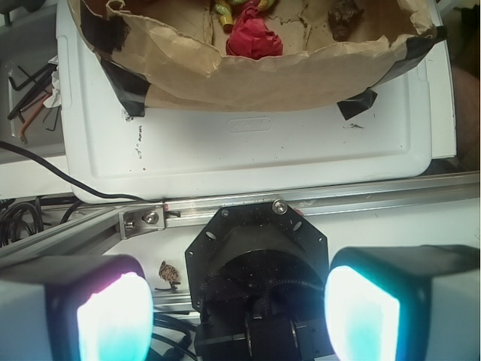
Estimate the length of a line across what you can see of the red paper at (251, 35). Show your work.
Actual span ≈ 4.4 cm
Endpoints: (226, 51), (266, 27)
Span in the image = √((266 − 226)² + (51 − 27)²) = 47 px
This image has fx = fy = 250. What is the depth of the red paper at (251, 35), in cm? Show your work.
Depth = focal length × actual span / span in the image = 250 × 4.4 / 47 = 23.4 cm
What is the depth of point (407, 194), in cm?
27.3
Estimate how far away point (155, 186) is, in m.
0.292
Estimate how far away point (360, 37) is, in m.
0.259
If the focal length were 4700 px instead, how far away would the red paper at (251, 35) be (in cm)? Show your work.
Depth = focal length × actual span / span in the image = 4700 × 4.4 / 47 = 440.0 cm
